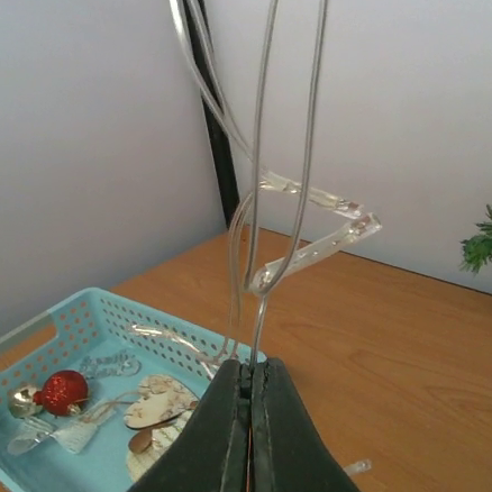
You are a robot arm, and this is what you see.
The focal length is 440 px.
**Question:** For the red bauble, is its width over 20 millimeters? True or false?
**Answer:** true

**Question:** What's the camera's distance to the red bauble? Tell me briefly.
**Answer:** 468 millimeters from the camera.

